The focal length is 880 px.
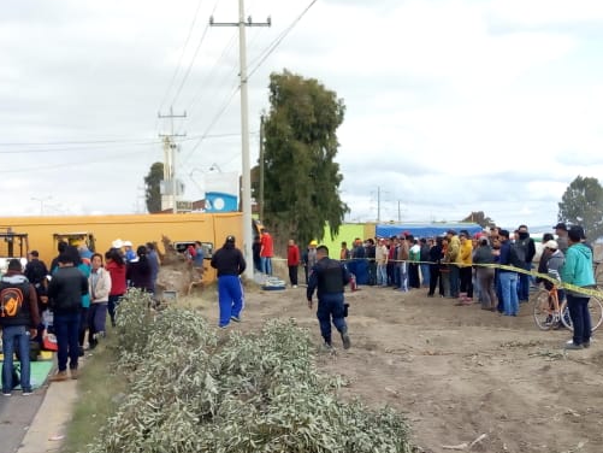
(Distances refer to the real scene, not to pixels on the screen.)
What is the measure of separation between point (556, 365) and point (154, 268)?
31.3 feet

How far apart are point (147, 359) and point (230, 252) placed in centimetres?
631

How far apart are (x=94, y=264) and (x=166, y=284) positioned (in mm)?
10673

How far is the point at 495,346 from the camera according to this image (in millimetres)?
13558

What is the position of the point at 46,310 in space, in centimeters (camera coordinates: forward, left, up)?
(1449, 424, -139)

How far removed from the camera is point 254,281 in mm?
28589

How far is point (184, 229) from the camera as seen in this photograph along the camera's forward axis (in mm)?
32120

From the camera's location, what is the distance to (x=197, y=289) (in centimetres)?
2744

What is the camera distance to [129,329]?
12.6 metres

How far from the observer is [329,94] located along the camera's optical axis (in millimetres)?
42559

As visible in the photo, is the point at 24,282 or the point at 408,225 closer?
the point at 24,282

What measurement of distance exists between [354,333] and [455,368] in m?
4.19

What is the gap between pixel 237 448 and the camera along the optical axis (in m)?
5.49

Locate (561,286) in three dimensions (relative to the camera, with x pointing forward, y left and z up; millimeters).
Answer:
(12856, -3742, -862)

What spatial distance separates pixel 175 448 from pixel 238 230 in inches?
1112

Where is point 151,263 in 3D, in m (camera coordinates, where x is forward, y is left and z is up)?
(17.55, 3.01, -0.74)

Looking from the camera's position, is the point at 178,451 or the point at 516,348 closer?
the point at 178,451

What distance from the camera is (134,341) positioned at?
40.8ft

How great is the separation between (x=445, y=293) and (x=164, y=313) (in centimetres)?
1253

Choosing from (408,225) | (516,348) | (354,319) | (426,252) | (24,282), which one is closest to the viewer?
(24,282)

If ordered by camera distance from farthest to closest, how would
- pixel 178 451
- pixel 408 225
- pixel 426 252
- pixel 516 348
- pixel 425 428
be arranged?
pixel 408 225, pixel 426 252, pixel 516 348, pixel 425 428, pixel 178 451

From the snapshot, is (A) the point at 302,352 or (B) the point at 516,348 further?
(B) the point at 516,348

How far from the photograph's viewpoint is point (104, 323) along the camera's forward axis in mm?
15375
